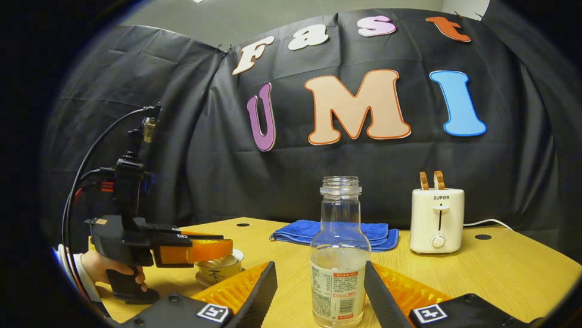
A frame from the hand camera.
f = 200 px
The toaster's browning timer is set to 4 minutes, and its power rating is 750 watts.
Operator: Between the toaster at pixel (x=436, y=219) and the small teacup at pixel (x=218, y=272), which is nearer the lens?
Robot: Comparing the small teacup at pixel (x=218, y=272) with the toaster at pixel (x=436, y=219), the nearer to the camera is the small teacup.
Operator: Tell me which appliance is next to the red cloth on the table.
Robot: The cloth on the table is blue, not red, and the appliance near it is a white toaster.
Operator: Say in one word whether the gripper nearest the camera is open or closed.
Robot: Open
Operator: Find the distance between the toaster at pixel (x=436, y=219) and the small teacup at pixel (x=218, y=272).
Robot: Straight-line distance, the toaster at pixel (x=436, y=219) to the small teacup at pixel (x=218, y=272): 42.4 cm.
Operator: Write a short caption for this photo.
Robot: Tabletop robot gripper demo scene
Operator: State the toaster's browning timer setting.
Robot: 4 minutes
